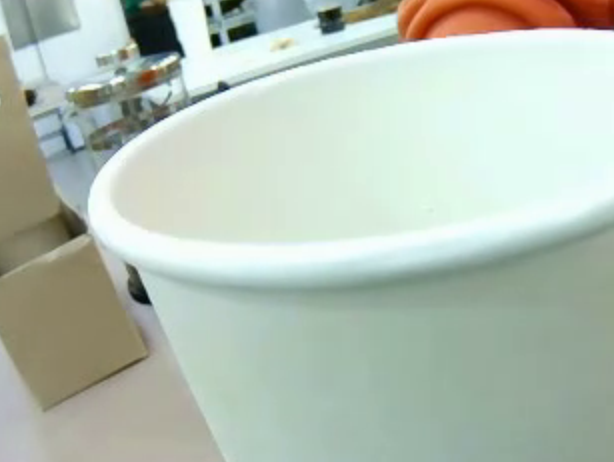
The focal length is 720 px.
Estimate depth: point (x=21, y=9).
579.5 centimeters

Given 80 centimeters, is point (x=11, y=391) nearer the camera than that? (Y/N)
Y

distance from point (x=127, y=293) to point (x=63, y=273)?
15.3 centimeters

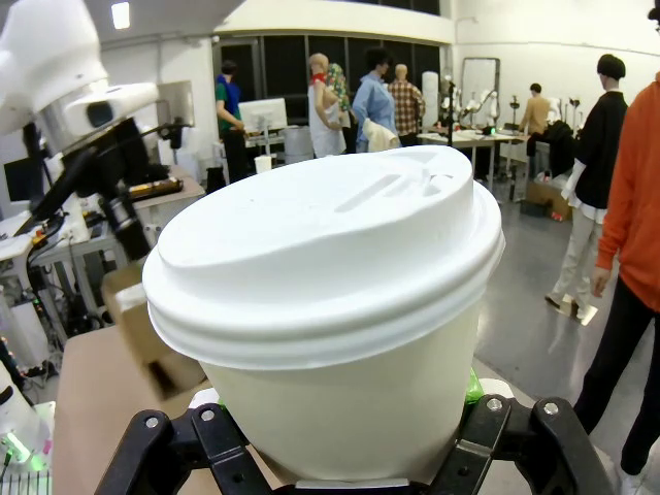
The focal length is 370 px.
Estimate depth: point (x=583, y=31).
421.6 centimeters

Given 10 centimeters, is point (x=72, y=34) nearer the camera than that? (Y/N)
N

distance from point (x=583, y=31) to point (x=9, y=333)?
771.4 centimeters

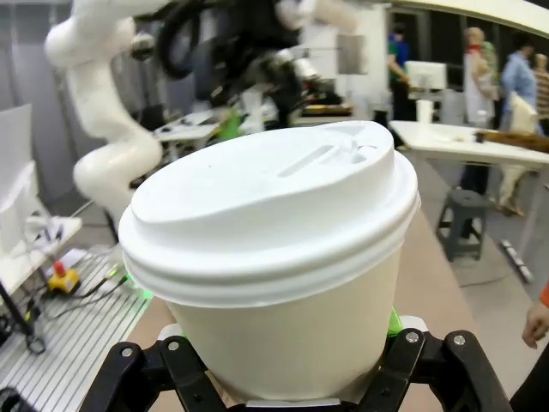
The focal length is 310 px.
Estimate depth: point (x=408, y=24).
499.7 centimeters

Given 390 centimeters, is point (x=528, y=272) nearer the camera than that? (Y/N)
Y

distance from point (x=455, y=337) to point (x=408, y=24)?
671.4 centimeters

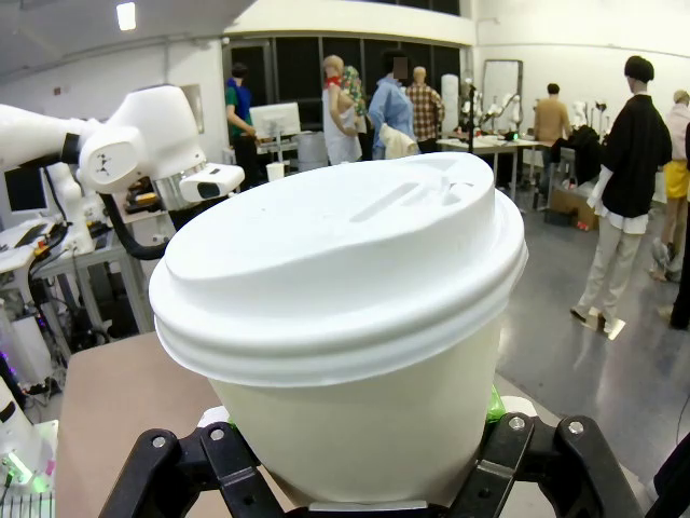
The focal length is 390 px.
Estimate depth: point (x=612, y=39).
422.3 centimeters

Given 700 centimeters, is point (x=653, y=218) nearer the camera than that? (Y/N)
Y

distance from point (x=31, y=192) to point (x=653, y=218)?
665.6 centimeters

